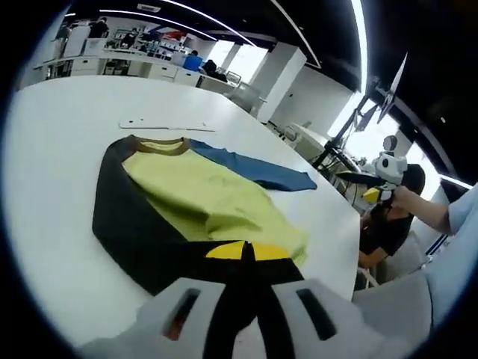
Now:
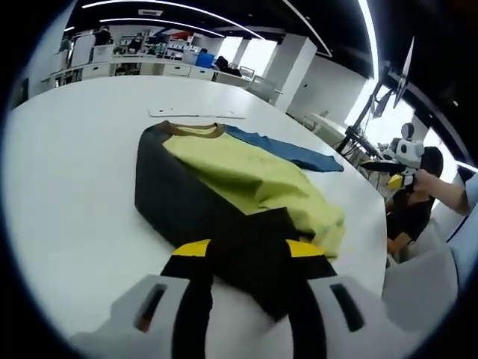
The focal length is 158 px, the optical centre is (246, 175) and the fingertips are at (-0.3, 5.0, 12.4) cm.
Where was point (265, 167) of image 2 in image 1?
[225, 190]
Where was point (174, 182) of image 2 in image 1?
[126, 208]
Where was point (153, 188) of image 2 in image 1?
[108, 213]
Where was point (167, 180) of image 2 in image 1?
[121, 205]
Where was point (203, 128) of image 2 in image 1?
[169, 143]
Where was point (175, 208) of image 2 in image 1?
[125, 236]
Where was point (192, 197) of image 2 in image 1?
[140, 224]
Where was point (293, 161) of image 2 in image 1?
[258, 182]
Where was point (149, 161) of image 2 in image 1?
[108, 180]
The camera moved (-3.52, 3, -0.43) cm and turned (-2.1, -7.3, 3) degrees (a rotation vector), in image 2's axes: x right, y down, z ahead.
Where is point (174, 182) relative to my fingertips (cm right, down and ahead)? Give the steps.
Same point in image 1: (126, 208)
Lens distortion: too large to triangulate
Depth by eye ≈ 16.2 cm
Right of the camera ≈ -8.0 cm
Down from the camera ≈ 0.8 cm
Offset = (right, down, depth) - fingertips = (-8.0, 0.8, 16.2) - (-0.3, 5.0, 12.4) = (-7.7, -4.2, 3.8) cm
Between the fingers? no
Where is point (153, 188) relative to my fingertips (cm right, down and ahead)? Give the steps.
Same point in image 1: (108, 213)
Lens distortion: too large to triangulate
Depth by eye ≈ 15.2 cm
Right of the camera ≈ -10.3 cm
Down from the camera ≈ 1.5 cm
Offset = (right, down, depth) - fingertips = (-10.3, 1.5, 15.2) - (-0.3, 5.0, 12.4) = (-10.0, -3.5, 2.8) cm
Between the fingers? no
